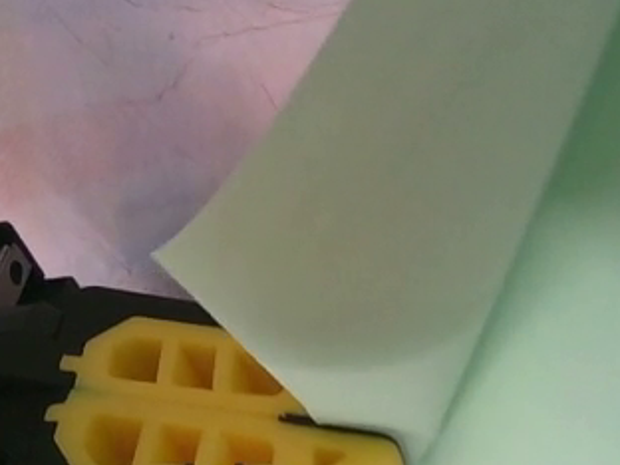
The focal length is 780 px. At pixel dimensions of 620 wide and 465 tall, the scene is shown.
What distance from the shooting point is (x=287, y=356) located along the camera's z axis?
0.126 m

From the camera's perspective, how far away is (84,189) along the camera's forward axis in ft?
0.824

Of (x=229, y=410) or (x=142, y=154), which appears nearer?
(x=229, y=410)

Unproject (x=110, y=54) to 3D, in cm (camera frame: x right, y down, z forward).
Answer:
(-5.5, -4.9, 20.7)

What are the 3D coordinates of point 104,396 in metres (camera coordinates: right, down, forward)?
(-0.039, 0.031, 0.145)

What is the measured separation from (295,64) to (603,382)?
7.6 centimetres

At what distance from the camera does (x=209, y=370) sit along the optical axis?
0.158 metres

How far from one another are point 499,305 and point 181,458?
0.205 feet

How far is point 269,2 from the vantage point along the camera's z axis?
0.150 meters

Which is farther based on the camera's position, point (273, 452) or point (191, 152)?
point (191, 152)

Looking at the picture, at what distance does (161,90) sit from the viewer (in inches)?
7.52

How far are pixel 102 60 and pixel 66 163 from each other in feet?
0.184

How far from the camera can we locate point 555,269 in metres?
0.120

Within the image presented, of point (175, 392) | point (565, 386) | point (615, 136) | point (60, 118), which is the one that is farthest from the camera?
point (60, 118)

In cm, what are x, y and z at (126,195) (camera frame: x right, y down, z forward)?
(-5.5, -1.1, 22.8)

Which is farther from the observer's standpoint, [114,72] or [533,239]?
[114,72]

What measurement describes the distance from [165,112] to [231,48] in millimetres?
37

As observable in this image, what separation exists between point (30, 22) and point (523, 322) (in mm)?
187

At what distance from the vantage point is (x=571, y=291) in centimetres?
12.0

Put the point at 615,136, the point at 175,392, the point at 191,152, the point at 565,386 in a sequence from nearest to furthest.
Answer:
the point at 615,136
the point at 565,386
the point at 175,392
the point at 191,152

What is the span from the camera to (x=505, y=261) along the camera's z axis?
11.9 cm

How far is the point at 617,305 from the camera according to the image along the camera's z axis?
4.52 inches

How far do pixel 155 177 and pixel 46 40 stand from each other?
0.067m
